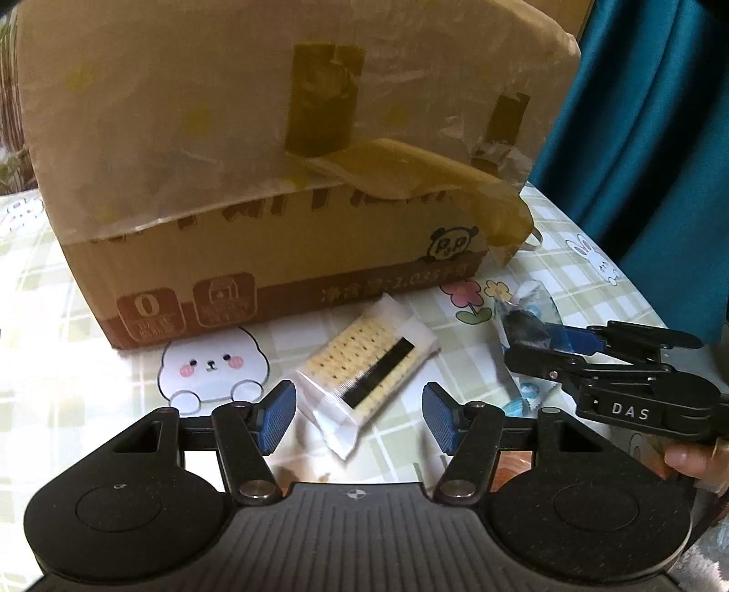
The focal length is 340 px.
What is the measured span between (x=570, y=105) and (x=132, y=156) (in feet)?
2.146

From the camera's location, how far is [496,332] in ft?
0.823

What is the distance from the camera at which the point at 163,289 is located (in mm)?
157

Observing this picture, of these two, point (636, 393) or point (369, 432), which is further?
point (369, 432)

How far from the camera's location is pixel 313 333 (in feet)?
0.705

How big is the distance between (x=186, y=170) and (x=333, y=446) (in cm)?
14.6

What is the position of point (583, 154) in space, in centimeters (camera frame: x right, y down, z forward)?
(41.5, -28.7, 48.4)

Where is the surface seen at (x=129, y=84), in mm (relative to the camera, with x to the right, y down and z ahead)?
(-80, -78, 79)

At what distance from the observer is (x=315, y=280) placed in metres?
0.203

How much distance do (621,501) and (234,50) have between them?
16.6cm

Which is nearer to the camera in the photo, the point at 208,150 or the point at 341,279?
the point at 208,150

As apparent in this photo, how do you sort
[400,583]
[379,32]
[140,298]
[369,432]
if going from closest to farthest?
1. [400,583]
2. [379,32]
3. [140,298]
4. [369,432]

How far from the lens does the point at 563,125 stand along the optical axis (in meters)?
0.474

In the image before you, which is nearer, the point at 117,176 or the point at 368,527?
the point at 368,527

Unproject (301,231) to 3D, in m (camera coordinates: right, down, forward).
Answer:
(-0.030, -0.040, 0.171)

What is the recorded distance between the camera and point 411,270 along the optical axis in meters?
0.237

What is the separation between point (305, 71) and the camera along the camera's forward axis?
104 mm

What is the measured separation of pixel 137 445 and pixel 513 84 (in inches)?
8.92

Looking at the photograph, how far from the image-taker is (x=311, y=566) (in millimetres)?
41

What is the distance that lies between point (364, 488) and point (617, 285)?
450 mm

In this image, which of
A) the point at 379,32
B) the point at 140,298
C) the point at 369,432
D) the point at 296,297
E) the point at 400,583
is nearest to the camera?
the point at 400,583

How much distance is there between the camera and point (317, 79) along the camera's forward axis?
0.109 m

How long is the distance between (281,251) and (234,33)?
0.113 meters
